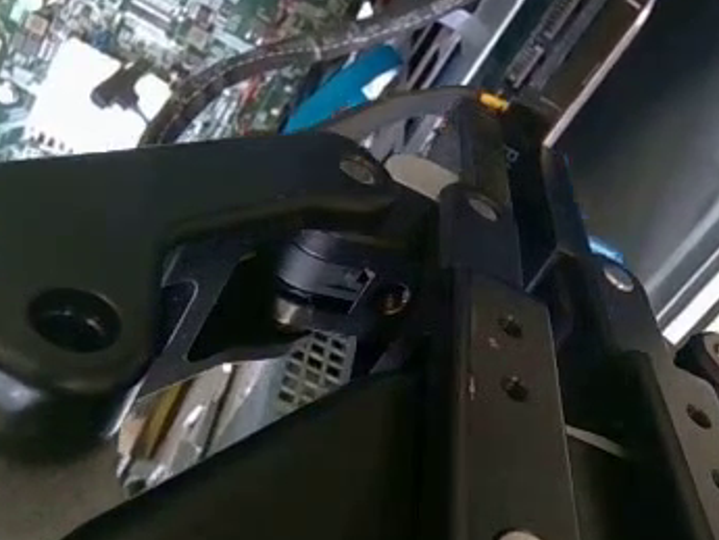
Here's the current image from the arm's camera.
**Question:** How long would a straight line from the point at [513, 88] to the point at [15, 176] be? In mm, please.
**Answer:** 117 millimeters

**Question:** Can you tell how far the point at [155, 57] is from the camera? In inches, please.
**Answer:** 12.5 inches

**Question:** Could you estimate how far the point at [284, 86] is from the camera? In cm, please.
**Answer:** 30.5 centimeters

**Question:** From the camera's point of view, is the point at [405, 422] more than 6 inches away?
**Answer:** no

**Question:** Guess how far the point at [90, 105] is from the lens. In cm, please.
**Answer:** 32.6 centimeters

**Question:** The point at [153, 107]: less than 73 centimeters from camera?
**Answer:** yes

